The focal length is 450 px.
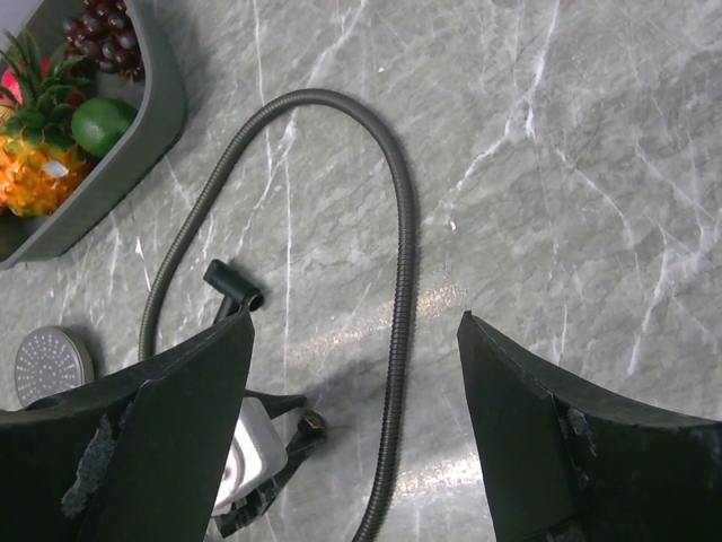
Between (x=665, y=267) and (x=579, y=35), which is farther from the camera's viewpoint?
(x=579, y=35)

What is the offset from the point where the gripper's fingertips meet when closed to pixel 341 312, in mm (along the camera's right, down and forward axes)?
(-19, 19, 234)

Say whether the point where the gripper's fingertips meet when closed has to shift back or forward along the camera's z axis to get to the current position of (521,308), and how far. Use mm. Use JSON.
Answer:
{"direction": "forward", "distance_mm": 168}

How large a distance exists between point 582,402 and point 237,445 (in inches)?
7.25

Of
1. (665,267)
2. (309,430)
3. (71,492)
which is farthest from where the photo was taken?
(309,430)

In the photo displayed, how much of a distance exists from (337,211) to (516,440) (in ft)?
1.045

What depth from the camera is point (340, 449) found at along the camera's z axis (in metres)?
0.375

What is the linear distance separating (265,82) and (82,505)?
17.22 inches

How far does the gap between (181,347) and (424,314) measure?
10.02 inches

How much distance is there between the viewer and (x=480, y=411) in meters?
0.119

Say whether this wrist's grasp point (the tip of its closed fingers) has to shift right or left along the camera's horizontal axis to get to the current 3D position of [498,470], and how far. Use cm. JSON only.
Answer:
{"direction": "right", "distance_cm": 3.6}

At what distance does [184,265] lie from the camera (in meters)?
0.471

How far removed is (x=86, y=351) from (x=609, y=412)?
22.98 inches

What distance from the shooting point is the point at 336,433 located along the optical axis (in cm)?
37.7

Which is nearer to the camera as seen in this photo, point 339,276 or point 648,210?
point 648,210

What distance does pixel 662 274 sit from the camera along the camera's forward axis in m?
0.281

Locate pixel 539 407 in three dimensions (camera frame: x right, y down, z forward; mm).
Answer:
(30, 24, 77)

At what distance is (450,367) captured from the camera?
33.8 cm

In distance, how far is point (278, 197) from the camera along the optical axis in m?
0.422

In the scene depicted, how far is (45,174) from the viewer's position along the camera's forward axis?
1.558 feet

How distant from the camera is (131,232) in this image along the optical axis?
514 mm

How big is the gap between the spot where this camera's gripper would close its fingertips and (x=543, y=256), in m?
0.211

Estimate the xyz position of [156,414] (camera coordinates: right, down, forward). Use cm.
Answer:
(-4.1, 2.8, 8.5)

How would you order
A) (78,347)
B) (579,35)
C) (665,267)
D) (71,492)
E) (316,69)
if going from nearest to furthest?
(71,492) < (665,267) < (579,35) < (316,69) < (78,347)

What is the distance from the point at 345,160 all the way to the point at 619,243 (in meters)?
0.226

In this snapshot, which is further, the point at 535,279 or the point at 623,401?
the point at 535,279

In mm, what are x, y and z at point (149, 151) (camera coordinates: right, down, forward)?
(-235, -124, 470)
